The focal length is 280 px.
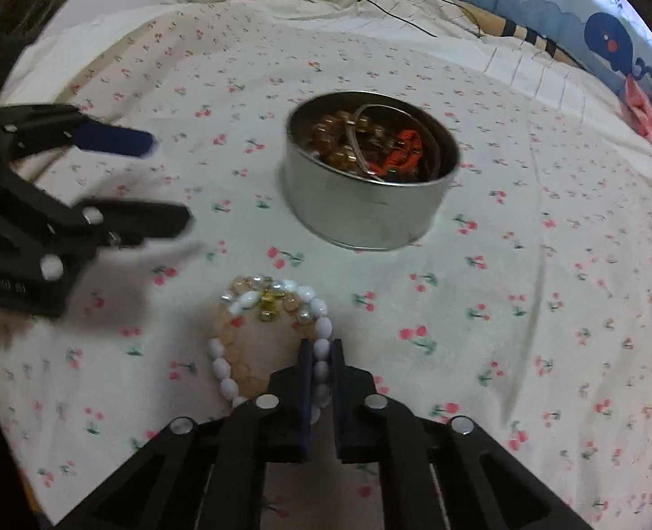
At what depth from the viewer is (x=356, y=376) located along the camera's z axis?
0.088 meters

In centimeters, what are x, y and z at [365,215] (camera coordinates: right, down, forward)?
(1.8, -2.3, 12.5)

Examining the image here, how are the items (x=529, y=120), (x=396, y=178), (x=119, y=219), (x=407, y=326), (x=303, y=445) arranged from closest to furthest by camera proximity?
1. (x=303, y=445)
2. (x=119, y=219)
3. (x=407, y=326)
4. (x=396, y=178)
5. (x=529, y=120)

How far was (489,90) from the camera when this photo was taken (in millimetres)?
274

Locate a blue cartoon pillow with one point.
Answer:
(612, 38)

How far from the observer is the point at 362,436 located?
0.211 ft

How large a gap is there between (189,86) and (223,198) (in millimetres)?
214

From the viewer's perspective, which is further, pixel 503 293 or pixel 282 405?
pixel 503 293

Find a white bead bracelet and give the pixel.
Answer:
(248,304)

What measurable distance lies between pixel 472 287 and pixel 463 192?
0.077m

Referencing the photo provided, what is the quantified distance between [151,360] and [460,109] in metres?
0.339

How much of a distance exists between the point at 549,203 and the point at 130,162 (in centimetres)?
36.2

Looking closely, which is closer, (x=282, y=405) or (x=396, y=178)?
(x=282, y=405)

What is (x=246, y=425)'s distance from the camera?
0.064 meters

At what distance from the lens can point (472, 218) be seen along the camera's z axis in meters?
0.157

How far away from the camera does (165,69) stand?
27.9 centimetres

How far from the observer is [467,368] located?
0.110 meters

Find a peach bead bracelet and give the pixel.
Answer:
(235,353)

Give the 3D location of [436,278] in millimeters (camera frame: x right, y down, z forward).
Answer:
(56, 6, 134)

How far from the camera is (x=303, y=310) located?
0.127 metres
